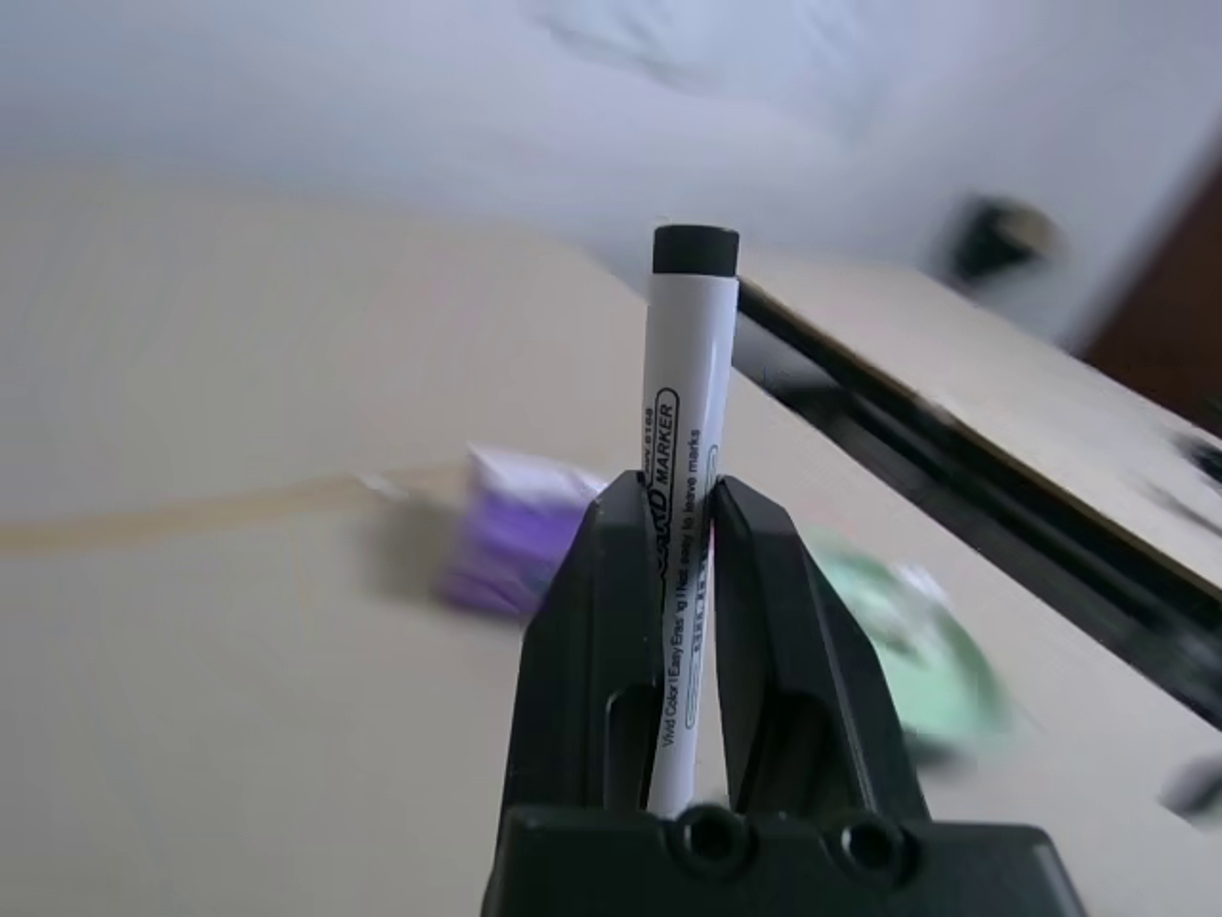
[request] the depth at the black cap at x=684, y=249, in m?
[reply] 0.11m.
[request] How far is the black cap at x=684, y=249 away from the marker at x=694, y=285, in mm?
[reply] 6mm.
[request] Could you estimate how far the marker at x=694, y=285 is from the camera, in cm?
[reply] 11cm.
